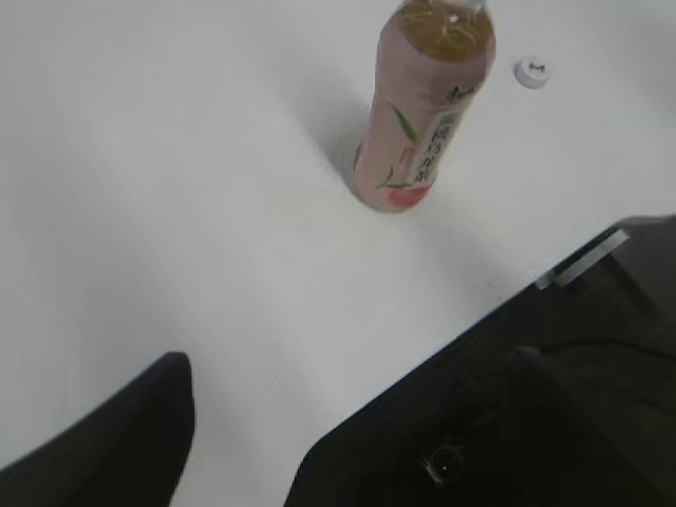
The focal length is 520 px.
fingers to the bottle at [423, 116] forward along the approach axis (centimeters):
19
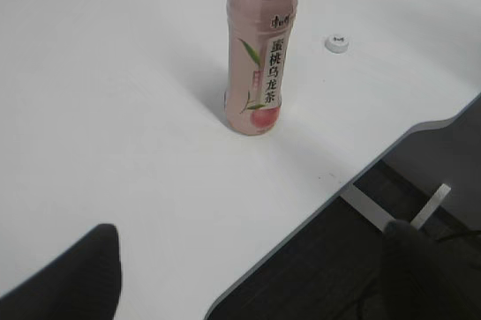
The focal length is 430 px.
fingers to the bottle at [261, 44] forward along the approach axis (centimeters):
28
